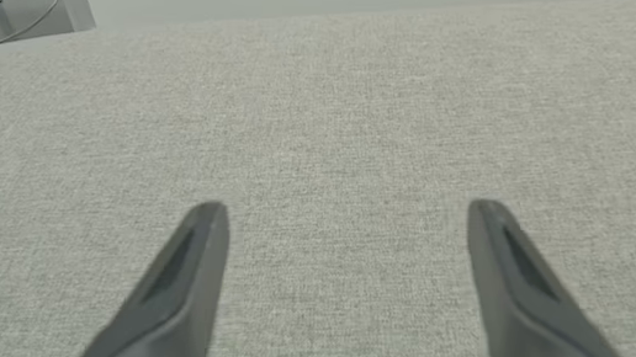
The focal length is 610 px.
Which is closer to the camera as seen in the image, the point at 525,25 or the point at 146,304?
the point at 146,304

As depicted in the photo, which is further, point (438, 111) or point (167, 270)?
point (438, 111)

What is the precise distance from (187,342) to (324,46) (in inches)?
12.17

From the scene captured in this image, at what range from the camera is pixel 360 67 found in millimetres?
341

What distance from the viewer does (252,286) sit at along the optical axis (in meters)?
0.223

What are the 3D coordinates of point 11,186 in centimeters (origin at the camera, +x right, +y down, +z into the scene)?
(-14.7, 0.4, 28.8)

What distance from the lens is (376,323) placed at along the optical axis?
0.205 m

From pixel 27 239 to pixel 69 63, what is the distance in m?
0.176

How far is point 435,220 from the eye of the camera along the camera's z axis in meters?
0.238

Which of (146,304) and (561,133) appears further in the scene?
(561,133)

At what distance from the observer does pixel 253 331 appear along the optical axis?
0.683ft

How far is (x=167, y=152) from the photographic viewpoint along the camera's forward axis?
0.292 metres

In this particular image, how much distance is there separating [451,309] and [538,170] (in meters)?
0.083

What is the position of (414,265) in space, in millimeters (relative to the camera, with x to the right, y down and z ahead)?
(36, 32, 222)

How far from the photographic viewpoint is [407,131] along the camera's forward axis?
0.286m

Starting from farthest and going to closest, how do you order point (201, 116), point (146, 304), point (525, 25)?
point (525, 25) > point (201, 116) > point (146, 304)

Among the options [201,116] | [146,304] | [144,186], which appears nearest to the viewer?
[146,304]

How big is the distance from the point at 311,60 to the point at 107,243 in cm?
16.4

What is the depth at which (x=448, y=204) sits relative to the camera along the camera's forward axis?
0.244 m

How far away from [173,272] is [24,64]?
378 mm

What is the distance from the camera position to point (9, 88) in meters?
0.378

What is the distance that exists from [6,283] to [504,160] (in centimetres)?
21.3

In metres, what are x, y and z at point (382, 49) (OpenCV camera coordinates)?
(0.039, -0.077, 0.356)
